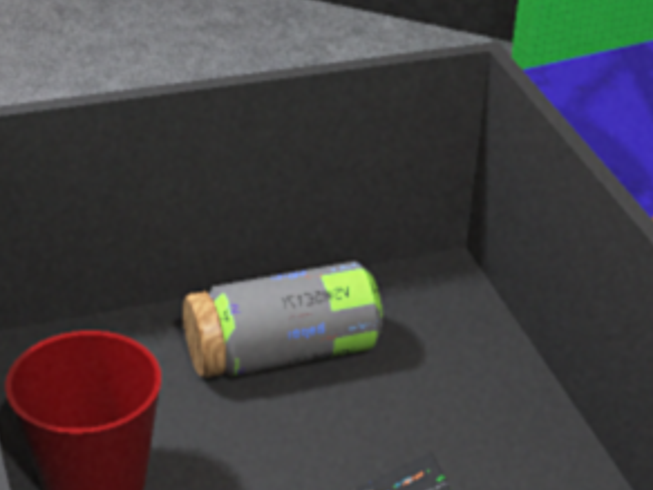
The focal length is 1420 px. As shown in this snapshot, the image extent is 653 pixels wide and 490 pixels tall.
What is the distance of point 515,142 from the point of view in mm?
965

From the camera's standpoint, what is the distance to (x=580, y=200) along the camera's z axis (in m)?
0.886

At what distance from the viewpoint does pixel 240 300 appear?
0.923m

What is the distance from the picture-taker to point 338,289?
0.939 meters

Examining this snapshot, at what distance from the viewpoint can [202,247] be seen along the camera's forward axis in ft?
3.277

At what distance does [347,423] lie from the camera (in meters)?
0.919

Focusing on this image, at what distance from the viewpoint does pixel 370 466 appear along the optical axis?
2.913 feet

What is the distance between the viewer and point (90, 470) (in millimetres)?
811

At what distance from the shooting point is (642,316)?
83.1 cm
